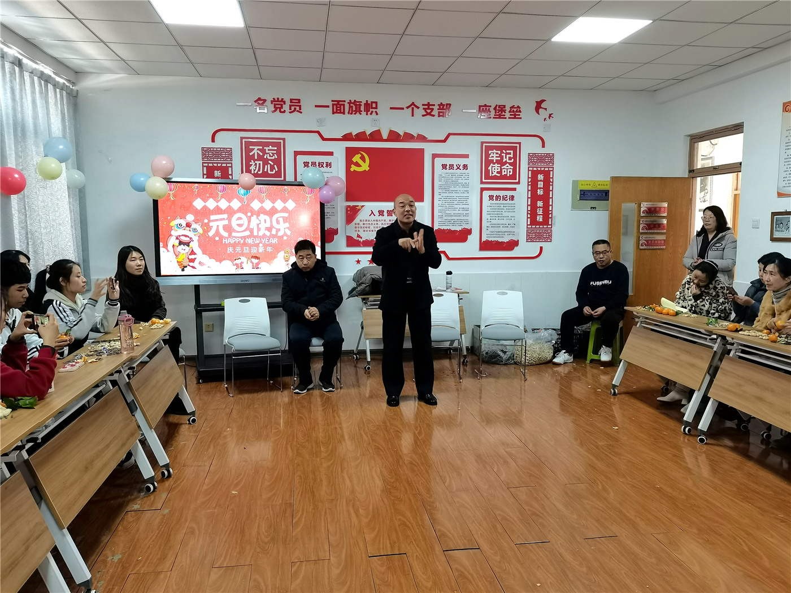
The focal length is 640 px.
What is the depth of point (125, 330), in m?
3.514
